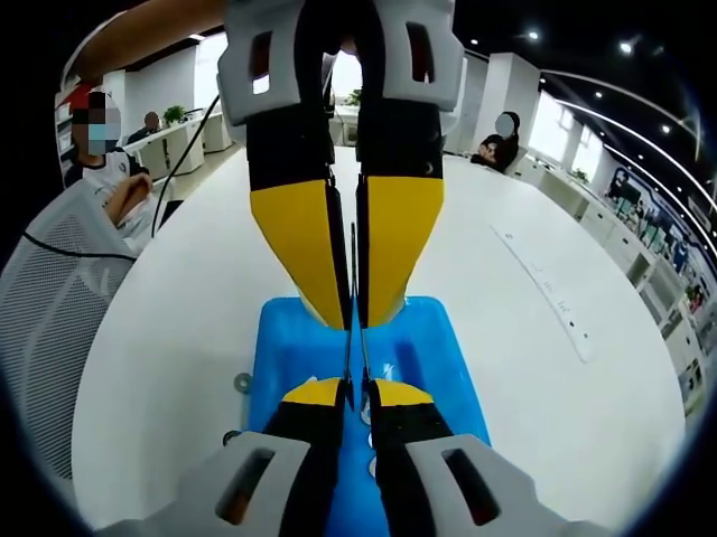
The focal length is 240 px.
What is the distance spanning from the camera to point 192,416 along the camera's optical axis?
0.117m

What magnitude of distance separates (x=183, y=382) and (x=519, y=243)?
50.4cm

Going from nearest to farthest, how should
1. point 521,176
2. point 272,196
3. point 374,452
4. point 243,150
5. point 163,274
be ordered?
point 272,196 < point 374,452 < point 163,274 < point 243,150 < point 521,176

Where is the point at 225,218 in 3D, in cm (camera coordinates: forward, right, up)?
(30.6, -20.2, 8.1)

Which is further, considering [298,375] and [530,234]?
[530,234]

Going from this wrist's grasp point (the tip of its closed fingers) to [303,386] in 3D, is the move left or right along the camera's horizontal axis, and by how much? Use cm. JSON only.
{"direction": "left", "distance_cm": 2.9}

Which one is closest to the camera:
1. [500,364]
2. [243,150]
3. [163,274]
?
[500,364]

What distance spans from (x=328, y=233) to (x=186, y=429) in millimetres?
177

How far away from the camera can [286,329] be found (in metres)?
0.153

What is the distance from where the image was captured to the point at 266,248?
264 millimetres

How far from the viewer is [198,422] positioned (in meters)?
0.115

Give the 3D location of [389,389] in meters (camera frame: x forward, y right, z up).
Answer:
(0.090, 0.012, -0.049)

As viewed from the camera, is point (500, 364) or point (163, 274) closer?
point (500, 364)

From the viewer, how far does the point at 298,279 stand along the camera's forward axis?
0.066 meters

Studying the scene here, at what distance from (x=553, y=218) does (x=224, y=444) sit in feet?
2.768

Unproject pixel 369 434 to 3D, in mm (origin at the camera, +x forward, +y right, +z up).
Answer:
(132, 5, -108)

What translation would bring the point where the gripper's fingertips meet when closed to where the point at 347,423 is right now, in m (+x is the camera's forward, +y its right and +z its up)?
(0.011, -0.013, -0.040)

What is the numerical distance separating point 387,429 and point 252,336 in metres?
0.151

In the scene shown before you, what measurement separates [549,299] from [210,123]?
4418 mm

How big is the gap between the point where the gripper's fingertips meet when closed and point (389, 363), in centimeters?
5.4

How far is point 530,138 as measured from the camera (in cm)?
309.7

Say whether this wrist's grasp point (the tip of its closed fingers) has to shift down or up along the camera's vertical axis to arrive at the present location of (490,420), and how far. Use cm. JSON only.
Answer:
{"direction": "down", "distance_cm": 5.7}

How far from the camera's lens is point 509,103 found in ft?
8.649

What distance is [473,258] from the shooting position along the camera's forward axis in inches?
11.85

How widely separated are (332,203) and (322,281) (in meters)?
0.022

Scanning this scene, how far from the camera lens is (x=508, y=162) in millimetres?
1687

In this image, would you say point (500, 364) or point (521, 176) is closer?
point (500, 364)
